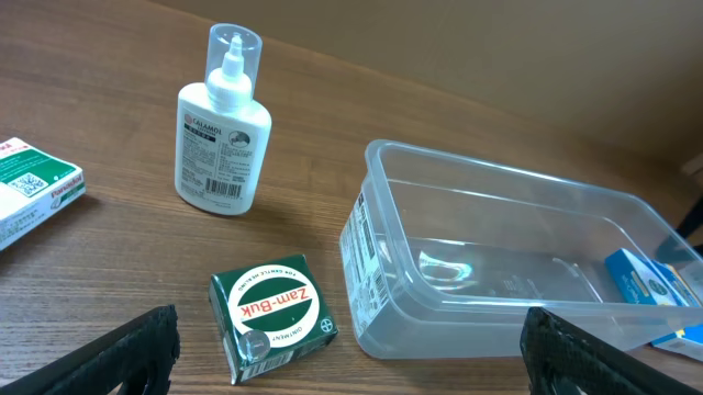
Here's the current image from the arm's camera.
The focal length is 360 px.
Please, the length of the bottle at (223, 122)?
13.5 centimeters
How much is the width of the box at (277, 325)?
6.4 centimeters
The bottle at (223, 122) width?
6.1 centimeters
